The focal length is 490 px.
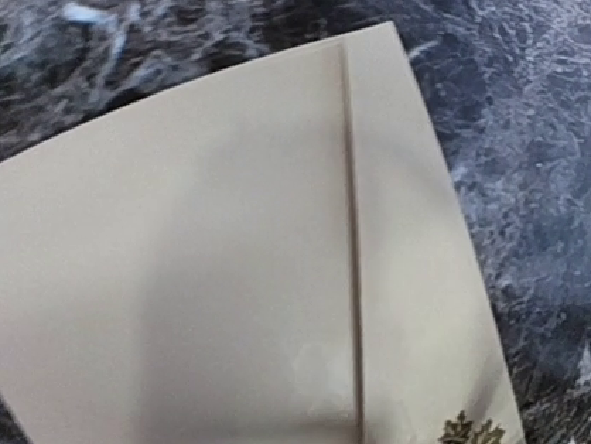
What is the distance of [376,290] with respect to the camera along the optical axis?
10.7cm

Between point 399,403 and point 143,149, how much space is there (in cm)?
8.1

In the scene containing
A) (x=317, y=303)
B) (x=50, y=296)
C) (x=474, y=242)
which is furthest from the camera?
(x=474, y=242)

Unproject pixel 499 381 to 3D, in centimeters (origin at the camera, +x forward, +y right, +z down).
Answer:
(12.6, 5.9, 4.6)

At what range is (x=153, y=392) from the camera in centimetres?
8.6

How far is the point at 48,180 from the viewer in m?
0.081

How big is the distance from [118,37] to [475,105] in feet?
0.308

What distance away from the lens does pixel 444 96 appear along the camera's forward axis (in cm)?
12.2

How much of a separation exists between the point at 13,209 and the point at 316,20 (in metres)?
0.076

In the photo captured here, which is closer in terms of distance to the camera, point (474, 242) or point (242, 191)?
point (242, 191)

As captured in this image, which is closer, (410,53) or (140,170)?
(140,170)

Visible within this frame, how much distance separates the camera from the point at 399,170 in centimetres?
11.3

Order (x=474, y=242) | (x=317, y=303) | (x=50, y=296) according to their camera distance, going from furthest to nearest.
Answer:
(x=474, y=242) → (x=317, y=303) → (x=50, y=296)

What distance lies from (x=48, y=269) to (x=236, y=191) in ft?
0.128

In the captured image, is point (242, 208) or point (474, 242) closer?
point (242, 208)

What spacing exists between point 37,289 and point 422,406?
0.091 m

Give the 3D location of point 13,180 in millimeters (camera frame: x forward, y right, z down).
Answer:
(78, -51, -8)

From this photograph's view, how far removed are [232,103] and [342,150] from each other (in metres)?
0.026

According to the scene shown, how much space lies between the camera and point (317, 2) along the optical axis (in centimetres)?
10.7

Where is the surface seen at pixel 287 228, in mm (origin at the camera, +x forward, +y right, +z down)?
(99, -2, 1)

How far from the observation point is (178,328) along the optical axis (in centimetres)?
8.9

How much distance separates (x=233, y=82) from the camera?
0.097 meters

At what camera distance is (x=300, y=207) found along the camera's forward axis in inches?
3.96
